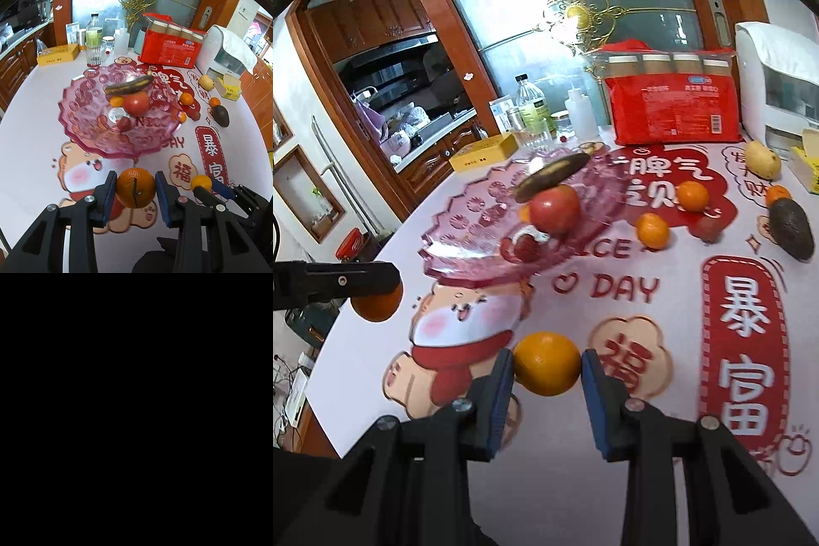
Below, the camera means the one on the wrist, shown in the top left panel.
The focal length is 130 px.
To grasp the red fruit at (x=123, y=124), what opening width is needed? Answer in centimeters. roughly 3.4 centimetres
For the red cup package at (x=173, y=50) and the red apple at (x=136, y=103), whose distance to the camera is larger? the red cup package
